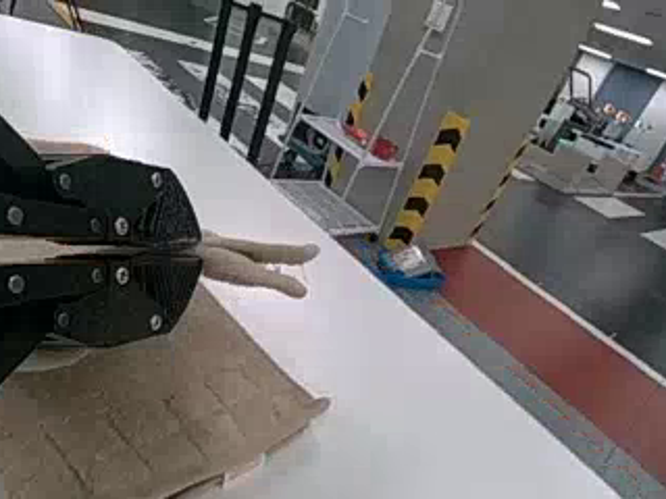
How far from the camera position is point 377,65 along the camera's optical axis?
8.167 ft

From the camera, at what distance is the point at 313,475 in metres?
0.283

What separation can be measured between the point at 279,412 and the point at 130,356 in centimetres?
10.7

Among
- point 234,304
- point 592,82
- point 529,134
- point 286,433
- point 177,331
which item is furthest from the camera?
point 592,82

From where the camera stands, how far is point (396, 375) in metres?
0.389

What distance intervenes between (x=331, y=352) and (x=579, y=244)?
435.9 cm

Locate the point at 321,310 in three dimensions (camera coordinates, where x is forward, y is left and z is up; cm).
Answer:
(43.0, 1.1, -5.8)

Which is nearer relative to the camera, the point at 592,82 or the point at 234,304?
the point at 234,304

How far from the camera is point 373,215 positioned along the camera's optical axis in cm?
255.6

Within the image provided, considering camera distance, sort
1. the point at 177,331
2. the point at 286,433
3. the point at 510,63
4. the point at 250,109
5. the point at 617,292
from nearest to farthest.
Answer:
the point at 286,433, the point at 177,331, the point at 510,63, the point at 617,292, the point at 250,109

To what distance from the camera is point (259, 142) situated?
2530mm

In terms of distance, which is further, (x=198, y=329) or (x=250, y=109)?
(x=250, y=109)

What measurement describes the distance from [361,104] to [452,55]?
62.6cm

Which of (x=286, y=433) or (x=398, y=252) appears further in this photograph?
(x=398, y=252)

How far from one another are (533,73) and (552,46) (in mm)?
155

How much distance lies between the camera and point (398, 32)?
236.9cm

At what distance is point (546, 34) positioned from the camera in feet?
7.130

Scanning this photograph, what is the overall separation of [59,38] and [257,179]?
567mm

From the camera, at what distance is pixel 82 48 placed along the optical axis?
87.5 cm

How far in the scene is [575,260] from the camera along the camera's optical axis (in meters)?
3.590

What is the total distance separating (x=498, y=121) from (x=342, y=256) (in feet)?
7.046

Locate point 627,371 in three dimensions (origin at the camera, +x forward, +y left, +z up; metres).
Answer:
(2.299, -1.549, -0.642)

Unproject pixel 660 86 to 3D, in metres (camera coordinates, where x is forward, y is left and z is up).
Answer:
(7.508, -5.674, 2.832)
